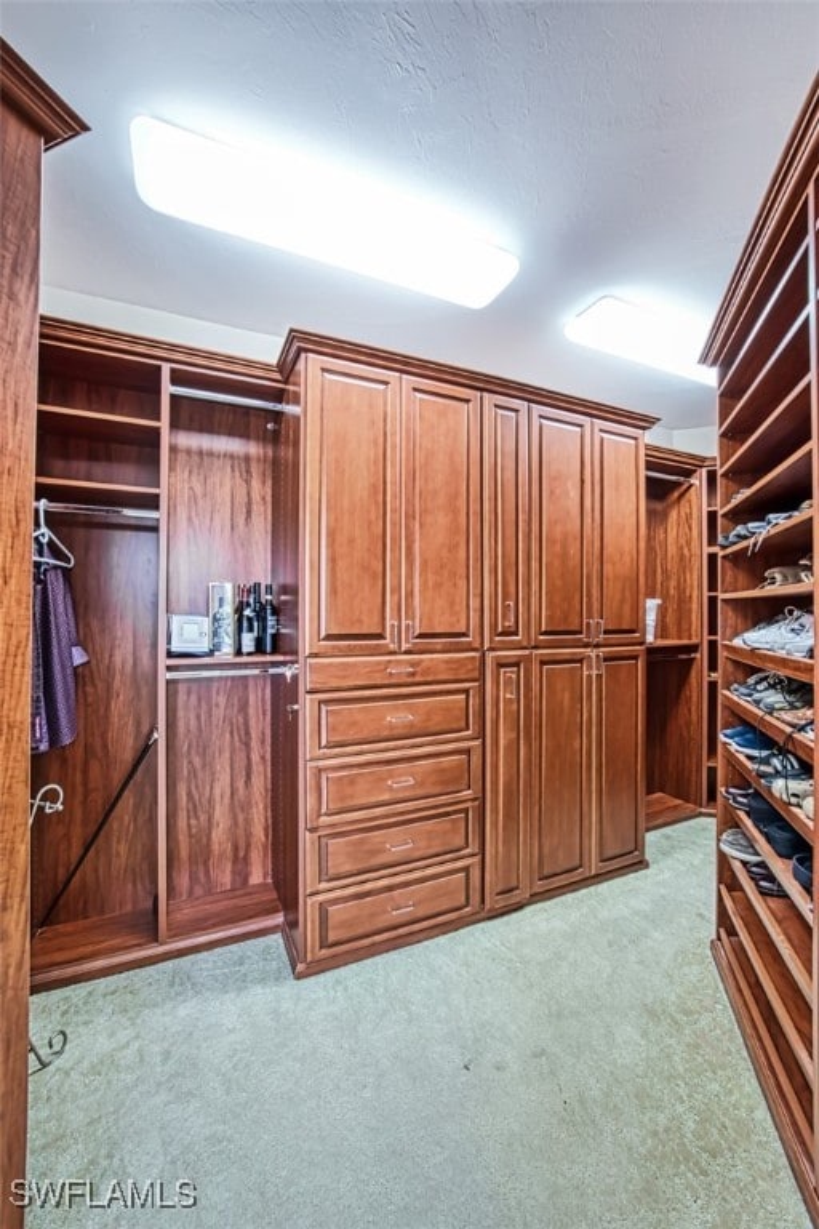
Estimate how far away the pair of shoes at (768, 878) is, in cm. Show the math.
Edge pixels: (751, 864), (777, 898)
Actual size ~ 13.7 cm
Size in the image = sqrt((777 - 751)**2 + (898 - 864)**2) = 43 px
Focal length ~ 510 px
Distance = focal length * actual size / size in the image = 510 * 13.7 / 43 = 162.5 cm
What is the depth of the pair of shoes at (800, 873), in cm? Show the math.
Edge pixels: (807, 853), (807, 893)
Actual size ~ 10.2 cm
Size in the image = 893 - 853 = 40 px
Distance = focal length * actual size / size in the image = 510 * 10.2 / 40 = 130.1 cm
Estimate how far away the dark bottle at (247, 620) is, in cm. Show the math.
Edge pixels: (247, 585), (247, 655)
Actual size ~ 31.6 cm
Size in the image = 655 - 585 = 70 px
Distance = focal length * actual size / size in the image = 510 * 31.6 / 70 = 230.2 cm
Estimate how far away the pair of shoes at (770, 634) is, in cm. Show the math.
Edge pixels: (732, 639), (812, 655)
Actual size ~ 24.8 cm
Size in the image = sqrt((812 - 732)**2 + (655 - 639)**2) = 82 px
Distance = focal length * actual size / size in the image = 510 * 24.8 / 82 = 154.2 cm
